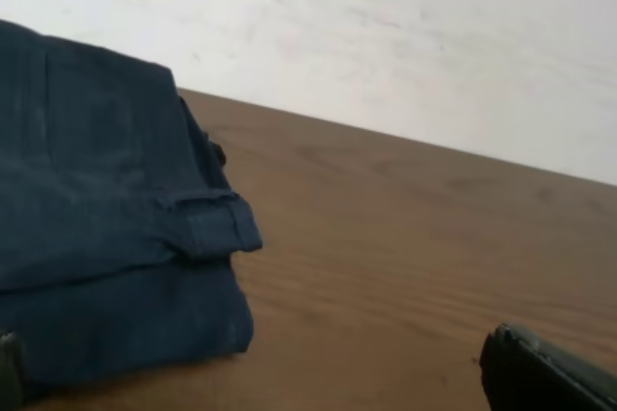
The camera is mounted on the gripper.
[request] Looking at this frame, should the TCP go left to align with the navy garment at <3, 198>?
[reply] Yes.
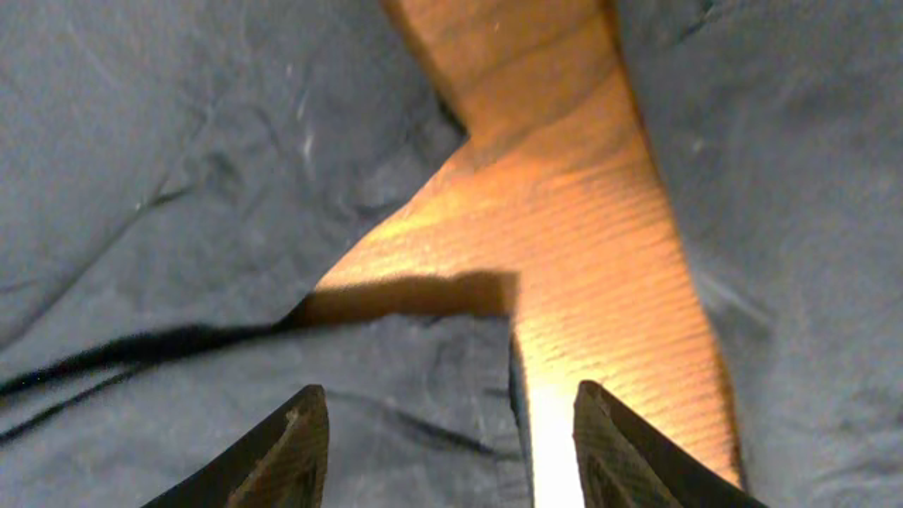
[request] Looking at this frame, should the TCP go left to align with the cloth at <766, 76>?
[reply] No.
